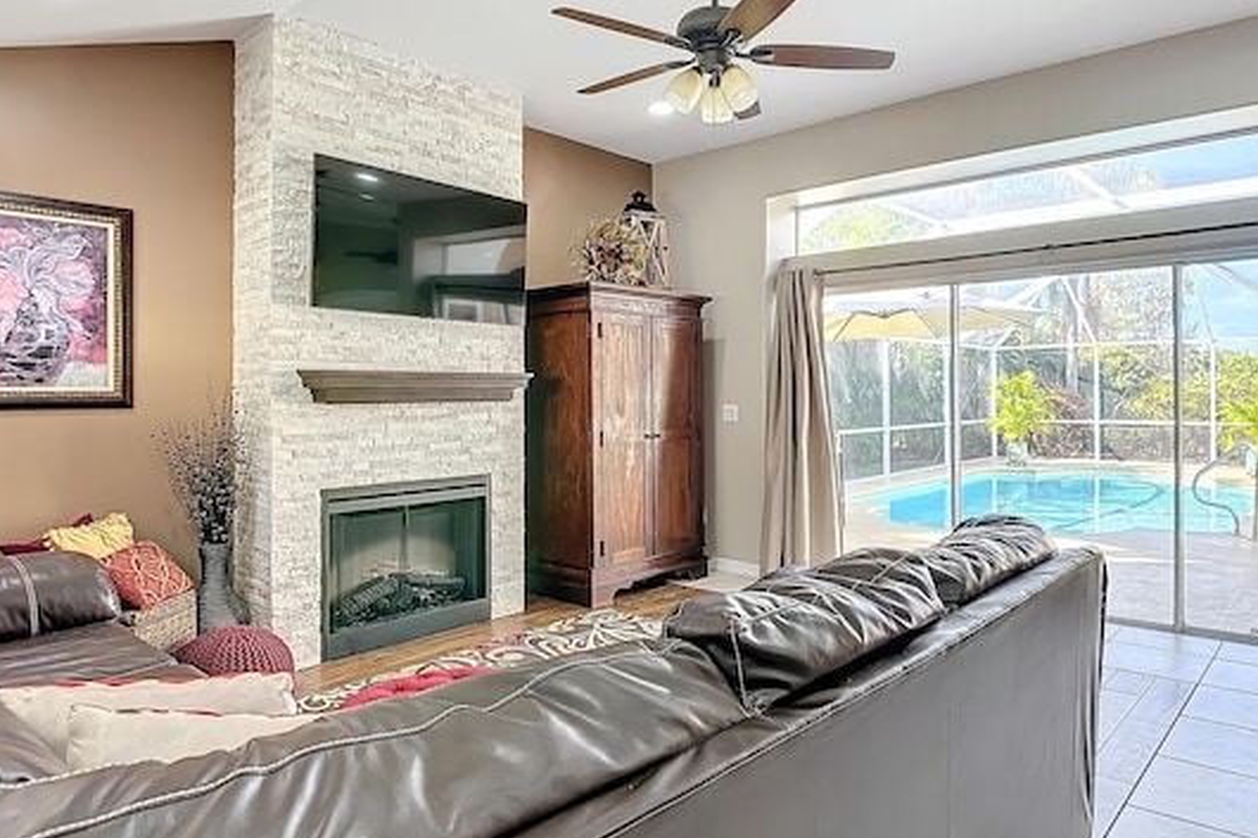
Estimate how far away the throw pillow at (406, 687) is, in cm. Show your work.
Opposite edges: (340, 706), (491, 667)
True span ≈ 25.5 cm
Span in pixels = √((491 − 340)² + (706 − 667)²) = 156 px
Focal length ≈ 820 px
Distance from the camera = focal length × true span / span in pixels = 820 × 25.5 / 156 = 134.0 cm
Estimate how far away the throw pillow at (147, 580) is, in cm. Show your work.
Opposite edges: (123, 607), (187, 573)
True span ≈ 30.6 cm
Span in pixels = √((187 − 123)² + (607 − 573)²) = 72 px
Distance from the camera = focal length × true span / span in pixels = 820 × 30.6 / 72 = 348.5 cm
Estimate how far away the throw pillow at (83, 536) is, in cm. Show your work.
Opposite edges: (47, 547), (132, 523)
True span ≈ 38.0 cm
Span in pixels = √((132 − 47)² + (547 − 523)²) = 88 px
Distance from the camera = focal length × true span / span in pixels = 820 × 38.0 / 88 = 354.1 cm
